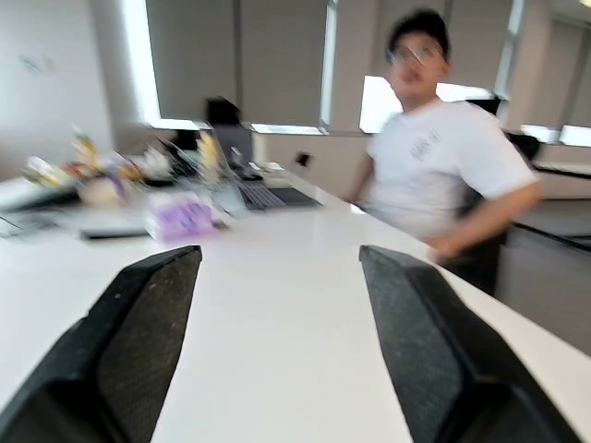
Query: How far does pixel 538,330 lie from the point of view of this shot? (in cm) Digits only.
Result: 34.5
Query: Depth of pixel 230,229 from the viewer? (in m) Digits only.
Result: 0.644
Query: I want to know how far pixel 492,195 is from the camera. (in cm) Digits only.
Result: 78.6
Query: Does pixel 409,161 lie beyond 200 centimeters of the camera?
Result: no
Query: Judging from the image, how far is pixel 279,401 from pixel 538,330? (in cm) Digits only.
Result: 33.5
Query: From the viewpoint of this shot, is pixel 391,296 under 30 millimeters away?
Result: no
